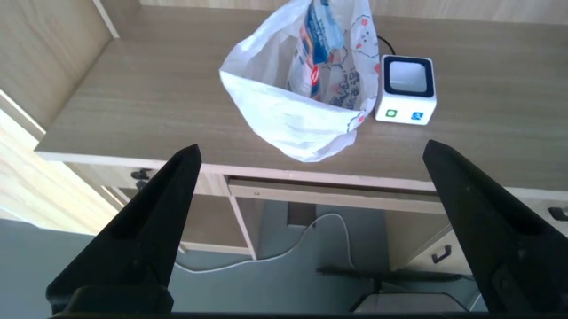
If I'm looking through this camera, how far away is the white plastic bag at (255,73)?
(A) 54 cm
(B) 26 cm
(A) 54 cm

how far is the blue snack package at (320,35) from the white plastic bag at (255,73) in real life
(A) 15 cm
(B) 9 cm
(A) 15 cm

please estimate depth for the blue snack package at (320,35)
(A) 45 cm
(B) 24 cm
(A) 45 cm

